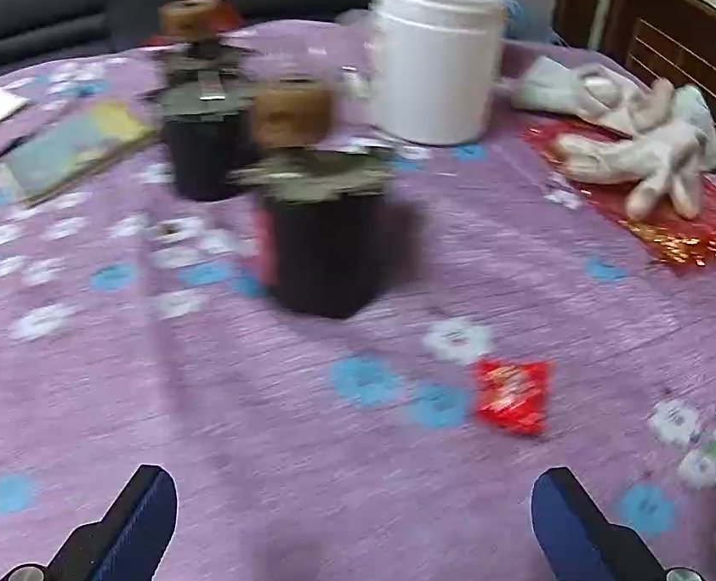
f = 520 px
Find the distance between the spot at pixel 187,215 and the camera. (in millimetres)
272 mm.
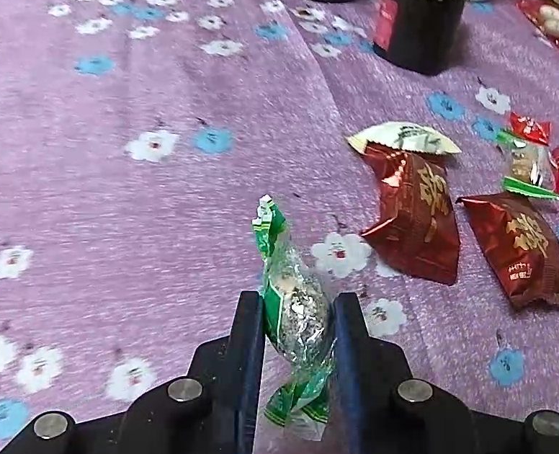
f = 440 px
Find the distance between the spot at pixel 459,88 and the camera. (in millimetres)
274 mm.
